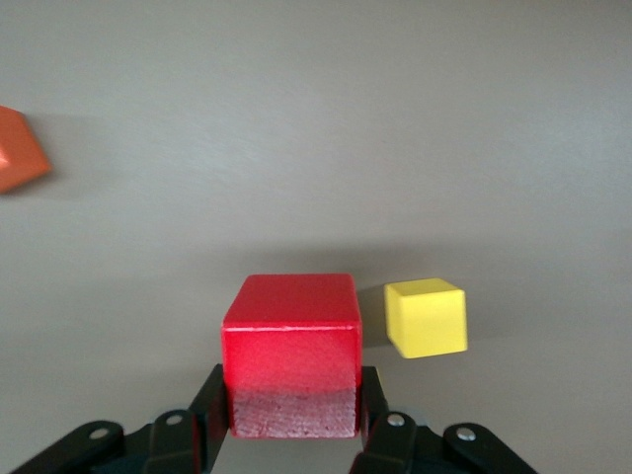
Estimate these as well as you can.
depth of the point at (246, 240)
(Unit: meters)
0.320 m
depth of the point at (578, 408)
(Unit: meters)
0.363 m
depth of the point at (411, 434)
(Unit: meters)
0.108 m
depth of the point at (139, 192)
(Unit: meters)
0.308 m
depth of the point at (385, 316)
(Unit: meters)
0.337 m
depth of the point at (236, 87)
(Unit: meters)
0.307 m
